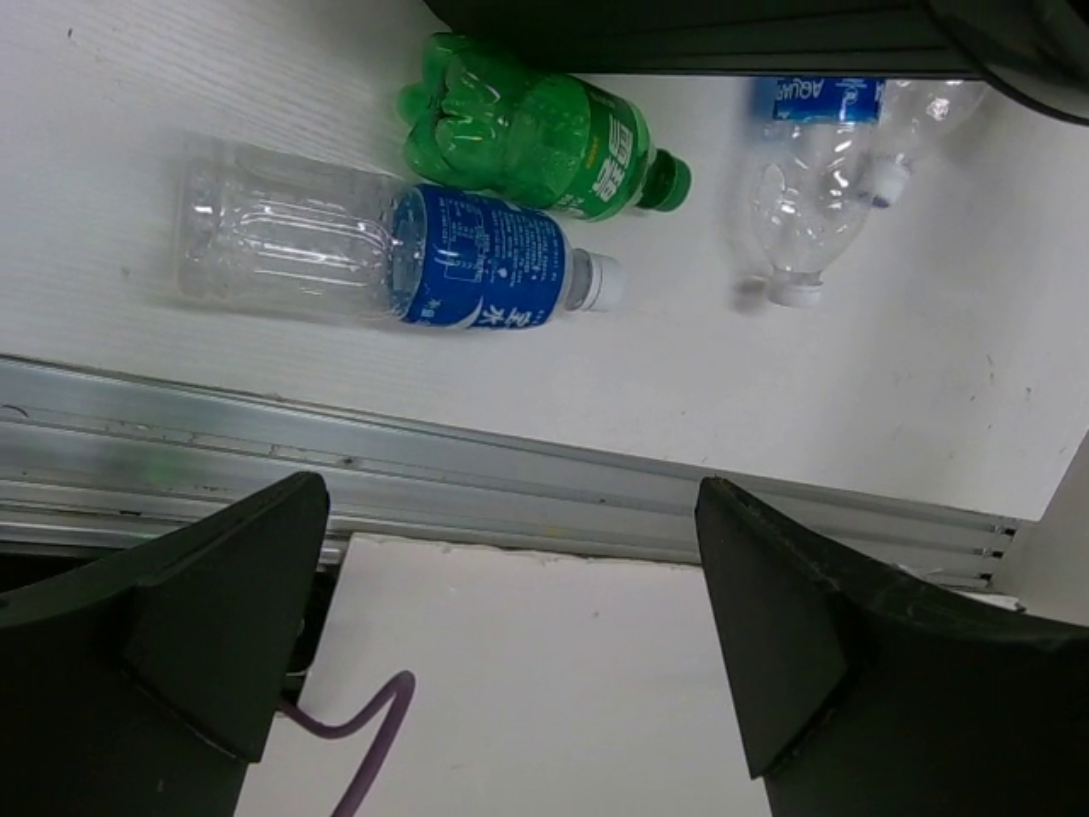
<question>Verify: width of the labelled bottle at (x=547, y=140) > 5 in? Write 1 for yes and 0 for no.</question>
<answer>0</answer>
